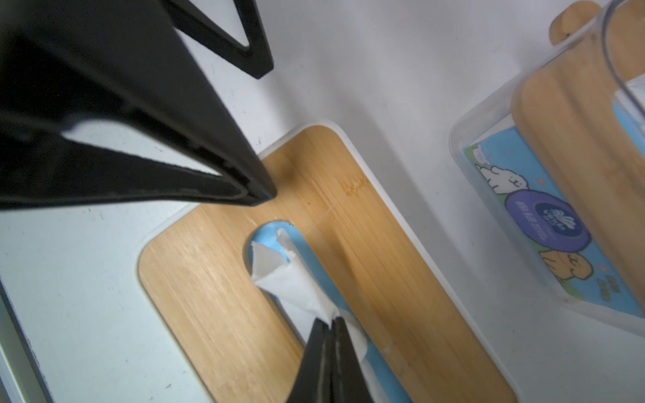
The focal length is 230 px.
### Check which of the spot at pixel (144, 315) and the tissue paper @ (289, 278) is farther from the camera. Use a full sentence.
In terms of distance to the camera, between the spot at pixel (144, 315) and the tissue paper @ (289, 278) the larger belongs to the spot at pixel (144, 315).

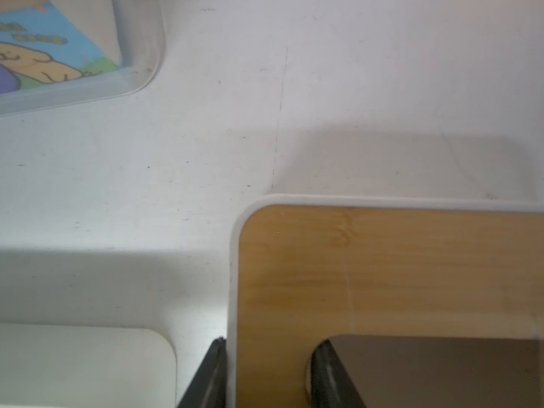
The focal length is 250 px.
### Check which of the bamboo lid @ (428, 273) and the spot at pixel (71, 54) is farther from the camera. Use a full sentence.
In terms of distance to the camera, between the bamboo lid @ (428, 273) and the spot at pixel (71, 54) the larger belongs to the spot at pixel (71, 54).

